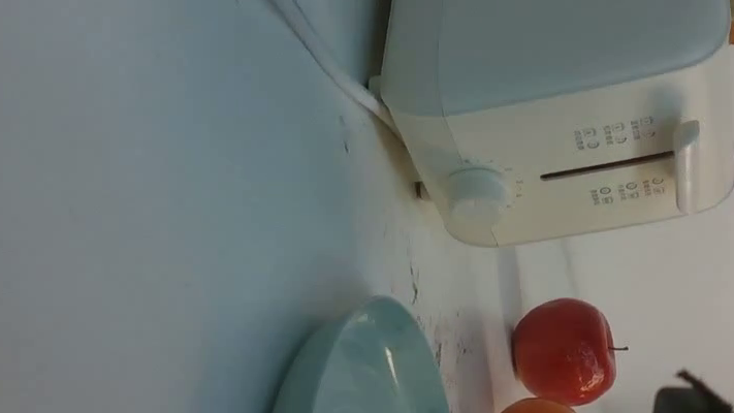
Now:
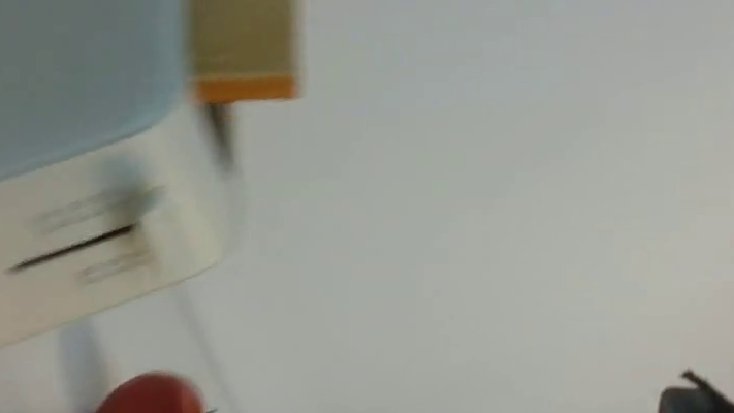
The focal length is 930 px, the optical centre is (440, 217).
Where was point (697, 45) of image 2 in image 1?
out of view
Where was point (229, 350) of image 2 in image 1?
[609, 291]
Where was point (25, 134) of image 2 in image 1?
[593, 52]
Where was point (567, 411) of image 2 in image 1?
out of view
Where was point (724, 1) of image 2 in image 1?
out of view
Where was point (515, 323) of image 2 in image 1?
out of view
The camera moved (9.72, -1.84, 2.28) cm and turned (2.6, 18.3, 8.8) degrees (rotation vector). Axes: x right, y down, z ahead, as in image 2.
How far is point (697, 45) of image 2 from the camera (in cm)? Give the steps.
In image 1: out of view, so can't triangulate
Depth by eye ≈ 89.6 cm
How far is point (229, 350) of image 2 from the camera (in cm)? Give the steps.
In image 1: (609, 291)
Lens distortion: small
Corrected for the turn = (609, 291) rotated by (-2.6, -18.3, -8.8) degrees = (323, 329)
Parallax in x = 323 − 229 = 94 px
Pixels from centre = 323 − 440 = -117 px
Depth = (focal length × move right − pixels from centre × move ahead) ÷ parallax = (930 × 9.72 − (-117) × 2.28) ÷ 94 = (9039.6 − (-266.76)) ÷ 94 = 9306.36 ÷ 94 = 99.0 cm
